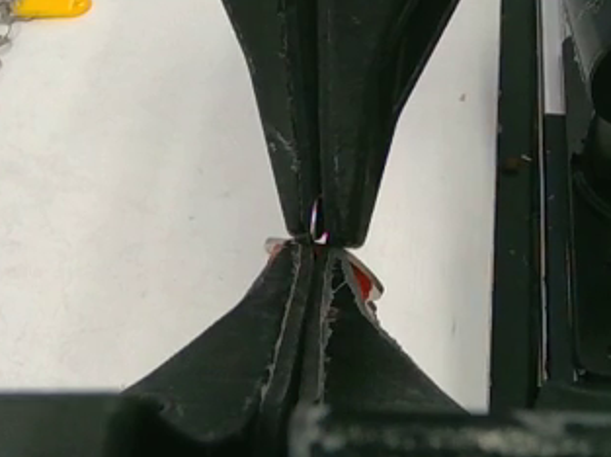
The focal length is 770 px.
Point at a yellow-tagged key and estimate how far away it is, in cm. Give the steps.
Location: (36, 4)
Edge pixels: (16, 4), (90, 4)
Span in the image = 90 - 16 = 74 px
Actual span ≈ 4.7 cm
Distance from the camera = focal length × actual span / span in the image = 770 × 4.7 / 74 = 48.9 cm
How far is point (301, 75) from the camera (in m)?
0.131
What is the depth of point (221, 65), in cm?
43.7
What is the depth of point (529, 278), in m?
0.343
